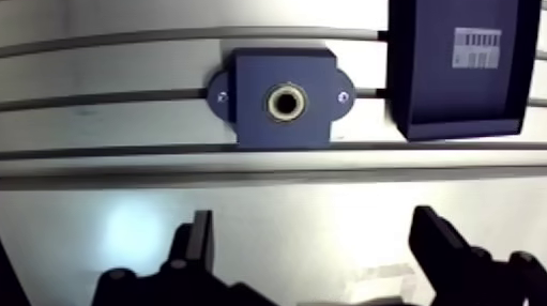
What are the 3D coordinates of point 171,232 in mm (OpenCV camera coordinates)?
(-95, 75, 374)

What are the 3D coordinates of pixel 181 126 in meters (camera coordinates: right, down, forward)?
(-0.076, -0.022, 0.336)

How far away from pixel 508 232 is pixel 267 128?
32.6 cm

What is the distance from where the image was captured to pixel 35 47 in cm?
29.2

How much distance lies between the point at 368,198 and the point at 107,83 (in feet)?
0.831

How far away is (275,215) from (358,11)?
0.638 ft

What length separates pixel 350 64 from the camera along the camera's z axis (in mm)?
325

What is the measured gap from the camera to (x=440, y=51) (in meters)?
0.318

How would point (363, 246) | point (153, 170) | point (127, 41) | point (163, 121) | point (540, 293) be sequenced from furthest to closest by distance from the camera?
1. point (363, 246)
2. point (153, 170)
3. point (163, 121)
4. point (127, 41)
5. point (540, 293)

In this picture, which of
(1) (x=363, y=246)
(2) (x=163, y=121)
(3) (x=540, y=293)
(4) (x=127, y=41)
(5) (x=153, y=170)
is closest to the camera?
(3) (x=540, y=293)

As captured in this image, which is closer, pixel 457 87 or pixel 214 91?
pixel 214 91

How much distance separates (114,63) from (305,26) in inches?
6.00

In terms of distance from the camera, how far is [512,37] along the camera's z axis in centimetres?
31.6

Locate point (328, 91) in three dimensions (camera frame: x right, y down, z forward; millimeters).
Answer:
(42, -47, 309)

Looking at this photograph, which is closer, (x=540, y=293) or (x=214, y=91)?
(x=540, y=293)

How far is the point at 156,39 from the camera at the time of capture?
303 millimetres

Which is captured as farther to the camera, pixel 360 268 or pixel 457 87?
pixel 360 268

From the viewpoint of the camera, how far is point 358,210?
15.11 inches

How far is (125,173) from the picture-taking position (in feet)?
1.158

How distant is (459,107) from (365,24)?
0.119 m

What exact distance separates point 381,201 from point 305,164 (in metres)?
0.084

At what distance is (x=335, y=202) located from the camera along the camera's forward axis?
377 mm

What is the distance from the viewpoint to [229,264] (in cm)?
40.1
